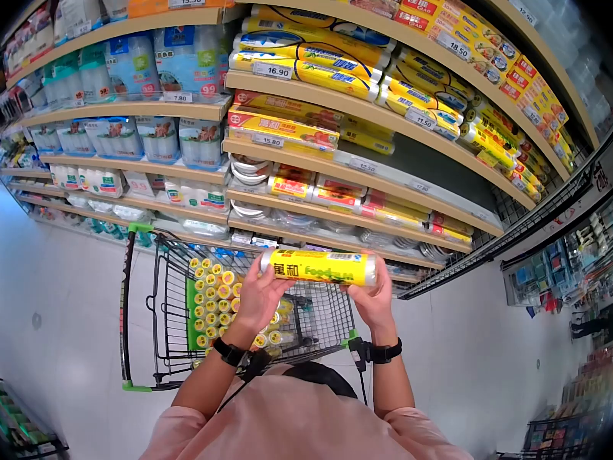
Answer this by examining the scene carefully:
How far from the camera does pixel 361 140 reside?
74.1 centimetres

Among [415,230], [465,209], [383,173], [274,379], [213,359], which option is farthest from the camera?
[415,230]

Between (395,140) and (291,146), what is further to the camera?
(395,140)

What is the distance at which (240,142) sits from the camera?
642 mm

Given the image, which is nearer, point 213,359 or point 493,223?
point 213,359

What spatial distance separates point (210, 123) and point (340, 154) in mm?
405

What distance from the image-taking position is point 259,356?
391 millimetres

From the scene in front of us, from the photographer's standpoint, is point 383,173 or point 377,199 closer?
point 383,173

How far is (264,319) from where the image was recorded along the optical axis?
41.8 centimetres

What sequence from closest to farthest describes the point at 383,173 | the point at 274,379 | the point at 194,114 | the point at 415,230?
the point at 274,379, the point at 194,114, the point at 383,173, the point at 415,230

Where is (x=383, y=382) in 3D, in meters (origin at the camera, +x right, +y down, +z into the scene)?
(0.150, 0.290, 0.370)

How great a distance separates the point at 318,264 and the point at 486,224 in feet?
2.832

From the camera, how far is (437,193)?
73.4cm

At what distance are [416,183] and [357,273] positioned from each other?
496 millimetres

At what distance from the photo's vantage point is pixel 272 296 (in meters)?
0.452

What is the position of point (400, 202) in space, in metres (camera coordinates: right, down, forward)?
(0.372, -0.111, 0.881)

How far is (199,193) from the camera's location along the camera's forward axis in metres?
0.901

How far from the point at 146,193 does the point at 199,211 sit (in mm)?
295

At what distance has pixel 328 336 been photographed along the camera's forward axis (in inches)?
41.23

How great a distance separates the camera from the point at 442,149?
1.868 ft

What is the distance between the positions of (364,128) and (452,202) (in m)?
0.417

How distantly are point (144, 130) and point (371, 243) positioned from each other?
105.7 cm

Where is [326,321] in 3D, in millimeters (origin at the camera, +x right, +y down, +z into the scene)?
(96, 436, 1076)
